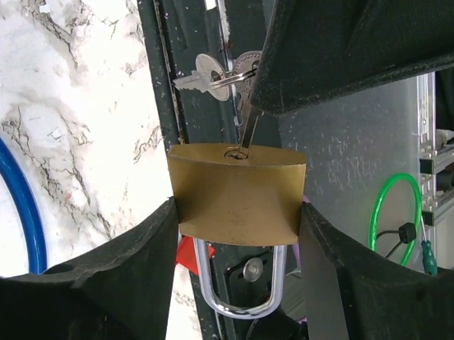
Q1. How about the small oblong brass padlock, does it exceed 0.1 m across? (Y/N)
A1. N.

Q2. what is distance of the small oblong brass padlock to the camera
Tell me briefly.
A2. Looks like 0.133 m.

